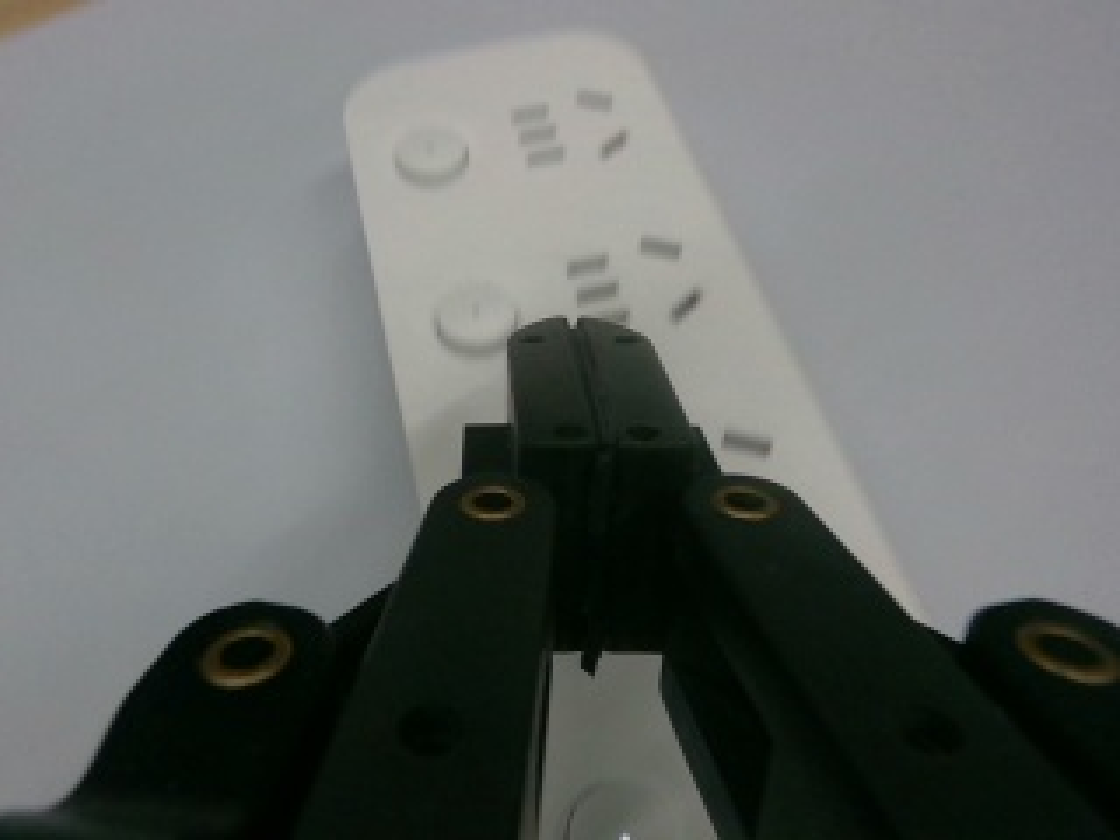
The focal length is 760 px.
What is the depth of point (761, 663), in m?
0.061
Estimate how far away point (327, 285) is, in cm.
18.1
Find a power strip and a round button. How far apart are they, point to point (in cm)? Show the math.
Power strip: pixel (547, 173), depth ≈ 15.5 cm
Round button: pixel (474, 316), depth ≈ 13.7 cm
Difference in the image plane ≈ 3.5 cm
Depth difference = 15.5 - 13.7 = 1.8 cm
Distance = √(difference in the image plane² + depth difference²) = √(3.5² + 1.8²) = 3.9 cm
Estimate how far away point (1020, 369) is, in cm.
16.4
